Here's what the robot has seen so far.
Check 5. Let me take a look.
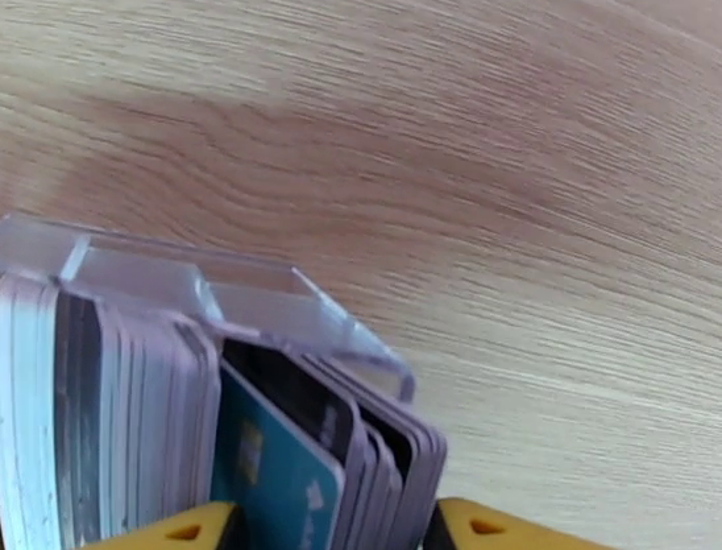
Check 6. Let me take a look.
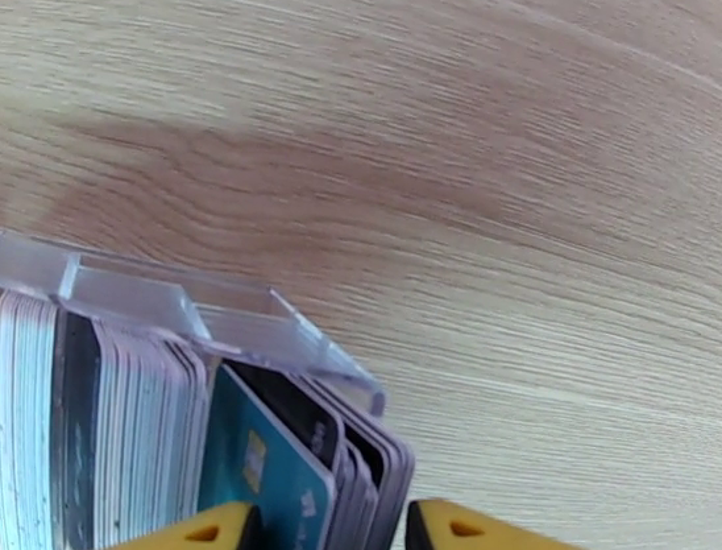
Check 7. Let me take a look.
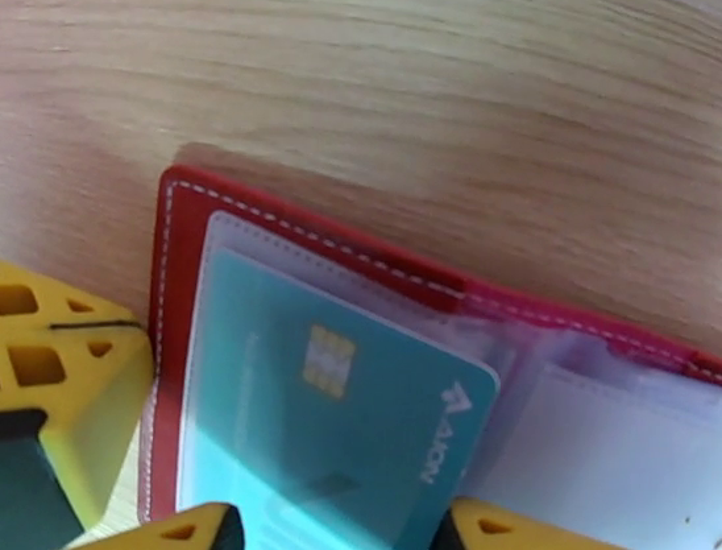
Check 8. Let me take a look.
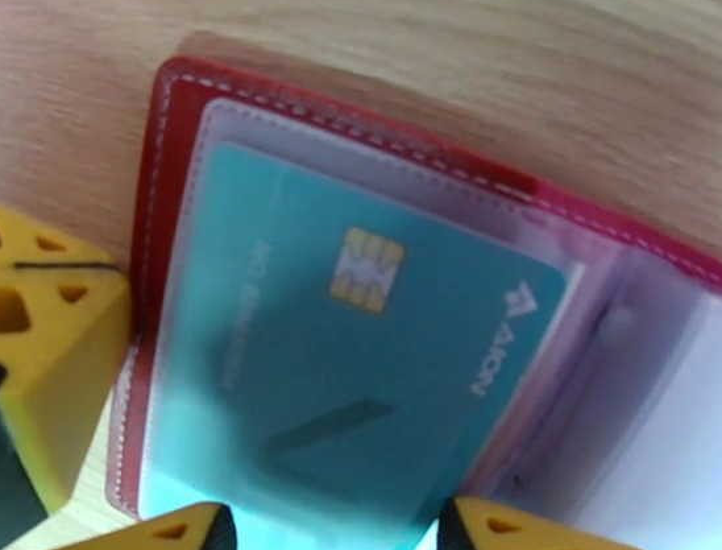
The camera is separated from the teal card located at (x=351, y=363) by 83mm.
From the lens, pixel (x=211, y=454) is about 97mm away.
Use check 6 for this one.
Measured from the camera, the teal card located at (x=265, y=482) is 91mm away.
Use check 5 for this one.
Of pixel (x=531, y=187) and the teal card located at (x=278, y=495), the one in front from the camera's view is the teal card located at (x=278, y=495).
